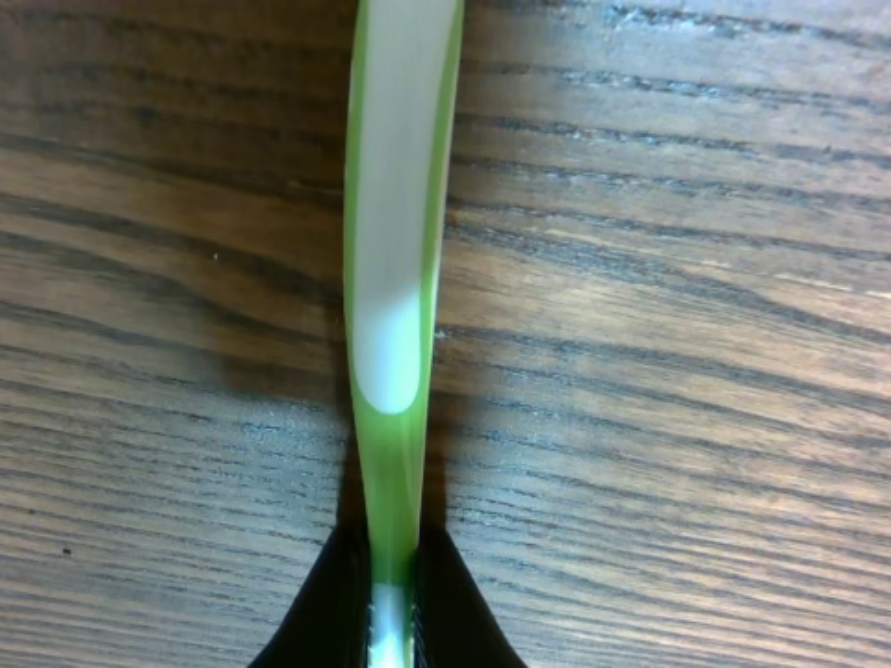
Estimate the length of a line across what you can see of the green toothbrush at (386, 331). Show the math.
True size ≈ 1.0 cm
Endpoints: (348, 328), (432, 335)
Apparent size = √((432 − 348)² + (335 − 328)²) = 84 px
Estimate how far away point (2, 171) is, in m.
0.07
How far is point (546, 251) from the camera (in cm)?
6.9
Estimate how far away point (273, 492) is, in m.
0.09
